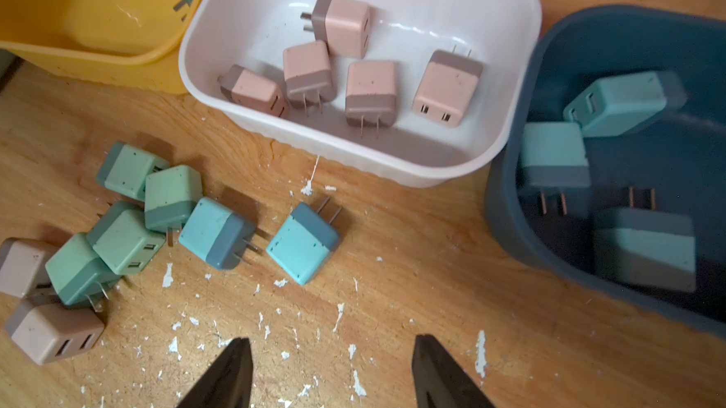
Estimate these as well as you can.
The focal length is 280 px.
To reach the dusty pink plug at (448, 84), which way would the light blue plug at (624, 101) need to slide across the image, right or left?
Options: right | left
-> left
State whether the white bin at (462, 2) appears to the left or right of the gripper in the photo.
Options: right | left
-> right
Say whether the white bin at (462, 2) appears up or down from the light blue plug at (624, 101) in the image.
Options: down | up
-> up
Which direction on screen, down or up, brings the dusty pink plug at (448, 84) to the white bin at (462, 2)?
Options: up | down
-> up
